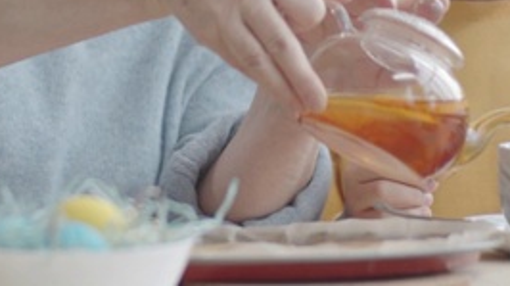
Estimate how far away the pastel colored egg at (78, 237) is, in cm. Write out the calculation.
Edges: (55, 236), (105, 238)
Physical size ≈ 2.7 cm
Apparent size = sqrt((105 - 55)^2 + (238 - 236)^2) = 50 px
Focal length ≈ 2860 px
Distance from the camera = focal length * physical size / apparent size = 2860 * 2.7 / 50 = 154.4 cm
